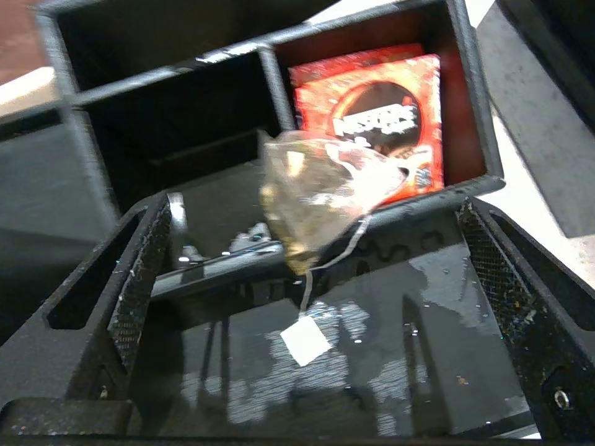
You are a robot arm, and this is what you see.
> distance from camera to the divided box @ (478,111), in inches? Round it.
Close to 7 in.
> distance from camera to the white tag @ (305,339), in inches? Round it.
Close to 8 in.
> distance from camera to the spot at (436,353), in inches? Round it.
Close to 9 in.
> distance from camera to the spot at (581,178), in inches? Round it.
Close to 9 in.
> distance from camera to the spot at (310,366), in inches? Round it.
Close to 8 in.
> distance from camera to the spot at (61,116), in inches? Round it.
Close to 9 in.
